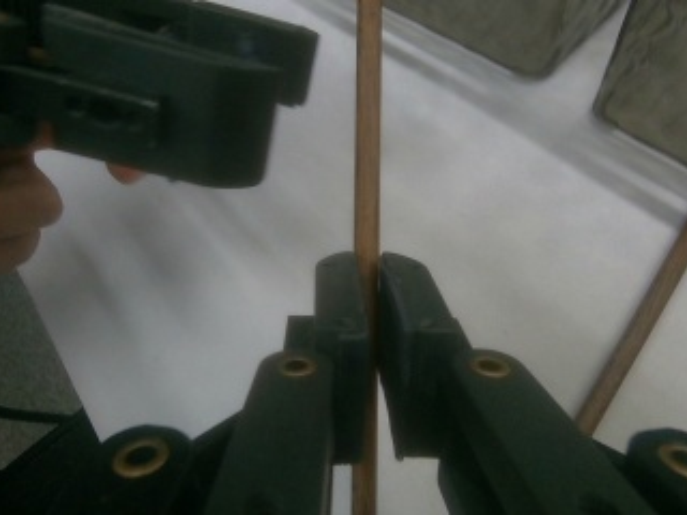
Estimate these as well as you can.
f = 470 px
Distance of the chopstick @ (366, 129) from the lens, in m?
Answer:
0.101 m
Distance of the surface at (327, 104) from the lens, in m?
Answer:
0.233 m
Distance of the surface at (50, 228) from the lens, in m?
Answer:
0.232 m
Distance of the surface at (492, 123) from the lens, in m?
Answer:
0.210 m
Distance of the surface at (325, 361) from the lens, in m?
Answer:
0.070 m
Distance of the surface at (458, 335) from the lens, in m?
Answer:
0.075 m
